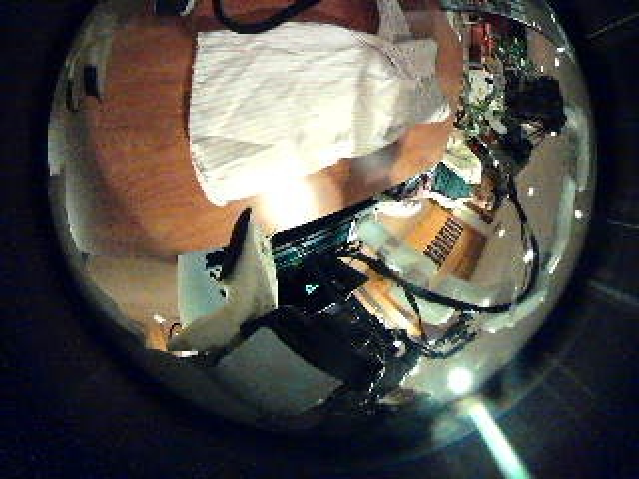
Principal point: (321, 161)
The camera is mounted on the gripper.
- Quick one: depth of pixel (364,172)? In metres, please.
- Maybe 0.320m.
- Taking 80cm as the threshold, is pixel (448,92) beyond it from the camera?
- no
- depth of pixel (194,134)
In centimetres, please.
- Its depth is about 10.8cm.
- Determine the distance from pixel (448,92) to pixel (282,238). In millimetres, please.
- Roughly 758mm in a straight line.
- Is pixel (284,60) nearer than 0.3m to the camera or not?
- yes
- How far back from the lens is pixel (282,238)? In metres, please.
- Its depth is about 0.379m.
